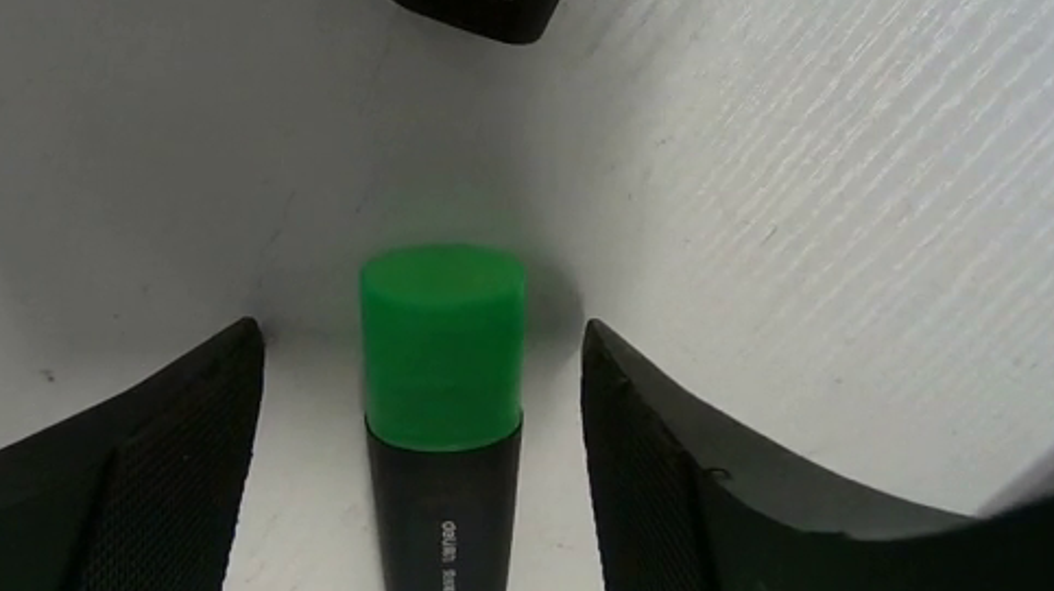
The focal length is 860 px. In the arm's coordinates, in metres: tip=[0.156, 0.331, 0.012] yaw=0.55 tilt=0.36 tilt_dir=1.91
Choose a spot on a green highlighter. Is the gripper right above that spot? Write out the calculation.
Green highlighter: pixel (441, 304)
Going straight down, the gripper lands at: (418, 334)
Gap right in the image ≈ 0.004 m
Gap up in the image ≈ 0.016 m
Image right, in the arm's axes = (cos(yaw), sin(yaw)) = (cos(0.55), sin(0.55)) = (0.853, 0.523)
Image up, in the arm's axes = (-sin(yaw), cos(yaw)) = (-0.523, 0.853)
Move = gap right × image right + gap up × image up = 0.004 × (0.853, 0.523) + 0.016 × (-0.523, 0.853) = (-0.005, 0.016) m
Goal = tip + move = (0.156, 0.331) + (-0.005, 0.016) = (0.151, 0.347) m
Length of the move = √((-0.005)² + 0.016²) = 0.017 m
Lined up (within 0.02 m)? 0.017 < 0.02, so yes
